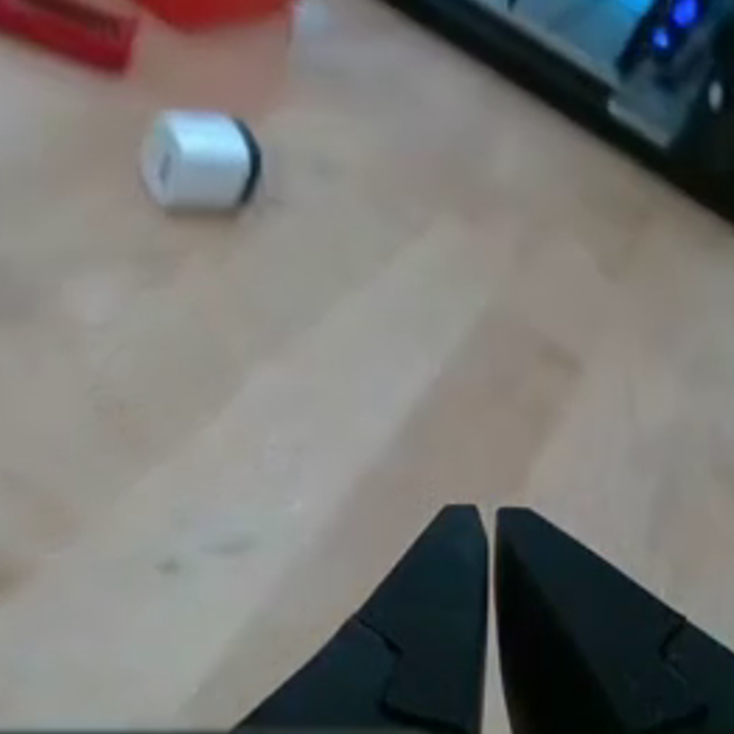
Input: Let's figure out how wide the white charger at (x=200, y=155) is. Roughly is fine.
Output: Approximately 4 centimeters
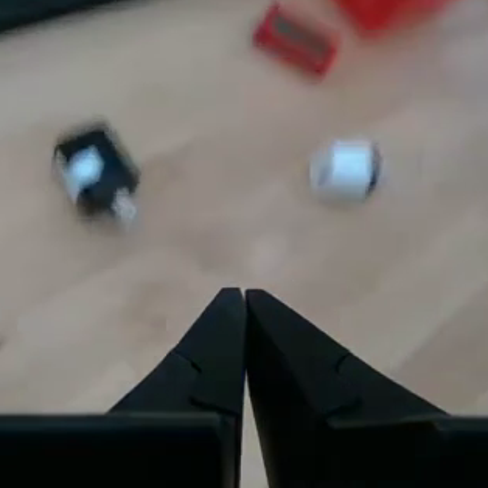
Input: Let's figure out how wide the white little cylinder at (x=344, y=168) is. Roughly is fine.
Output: Approximately 4 centimeters
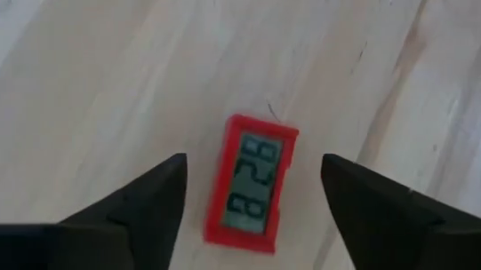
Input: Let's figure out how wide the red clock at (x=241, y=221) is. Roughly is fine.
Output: Approximately 3 centimeters
